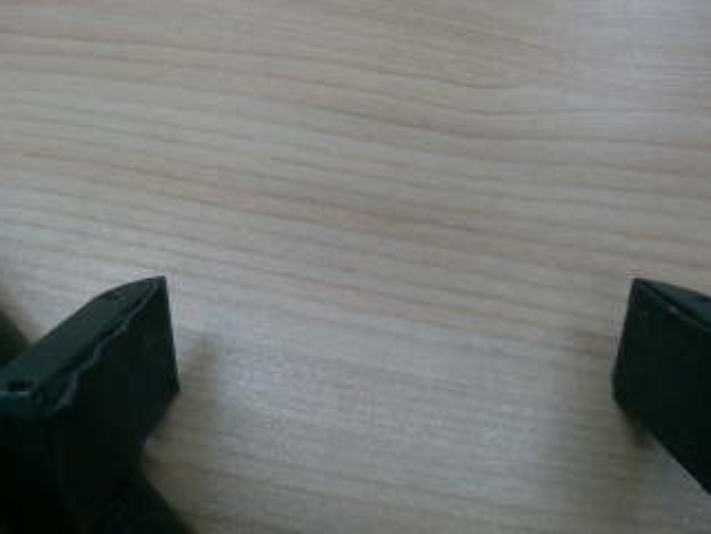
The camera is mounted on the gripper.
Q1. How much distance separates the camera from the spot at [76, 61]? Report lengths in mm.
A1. The depth is 141 mm.

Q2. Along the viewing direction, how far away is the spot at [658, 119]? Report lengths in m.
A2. About 0.129 m.

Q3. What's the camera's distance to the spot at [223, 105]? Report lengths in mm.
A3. I'd say 132 mm.

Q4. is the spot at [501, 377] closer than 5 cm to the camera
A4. no

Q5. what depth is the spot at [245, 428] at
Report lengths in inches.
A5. About 3.6 in.

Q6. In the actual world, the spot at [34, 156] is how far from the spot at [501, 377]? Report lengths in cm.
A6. About 12.7 cm apart.

